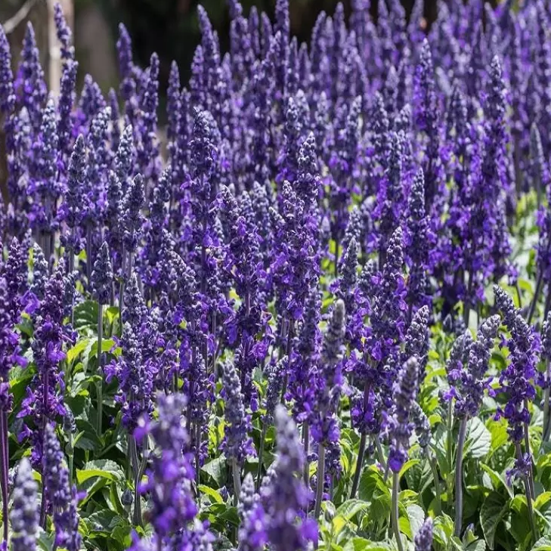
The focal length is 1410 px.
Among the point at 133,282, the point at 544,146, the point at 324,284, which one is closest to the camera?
the point at 133,282

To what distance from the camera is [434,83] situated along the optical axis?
15.9 ft

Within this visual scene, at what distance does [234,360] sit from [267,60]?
1538 mm

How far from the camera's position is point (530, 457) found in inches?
116

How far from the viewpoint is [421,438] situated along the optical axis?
3119 mm

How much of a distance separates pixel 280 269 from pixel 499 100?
98cm

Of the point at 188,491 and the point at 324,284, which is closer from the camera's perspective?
the point at 188,491

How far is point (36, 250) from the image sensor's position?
3.23m

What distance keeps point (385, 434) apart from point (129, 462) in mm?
588

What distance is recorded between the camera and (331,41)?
201 inches

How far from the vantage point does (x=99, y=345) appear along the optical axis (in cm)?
320

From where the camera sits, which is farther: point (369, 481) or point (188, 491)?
point (369, 481)

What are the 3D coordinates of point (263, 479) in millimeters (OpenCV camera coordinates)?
(-23, 388, 2665)

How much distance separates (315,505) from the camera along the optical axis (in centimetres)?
270

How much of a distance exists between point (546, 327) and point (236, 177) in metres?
1.46

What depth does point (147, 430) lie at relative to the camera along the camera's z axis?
6.80 ft

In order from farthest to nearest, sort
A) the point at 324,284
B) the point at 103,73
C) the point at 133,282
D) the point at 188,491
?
the point at 103,73, the point at 324,284, the point at 133,282, the point at 188,491

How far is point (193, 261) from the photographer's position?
330 cm

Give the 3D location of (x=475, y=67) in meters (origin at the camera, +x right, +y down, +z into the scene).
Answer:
(0.69, -0.71, 4.87)

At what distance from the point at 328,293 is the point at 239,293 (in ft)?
1.56

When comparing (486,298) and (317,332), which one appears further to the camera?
(486,298)

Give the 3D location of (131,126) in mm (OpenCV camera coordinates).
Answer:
(-435, -450, 4296)

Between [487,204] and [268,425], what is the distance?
96 centimetres
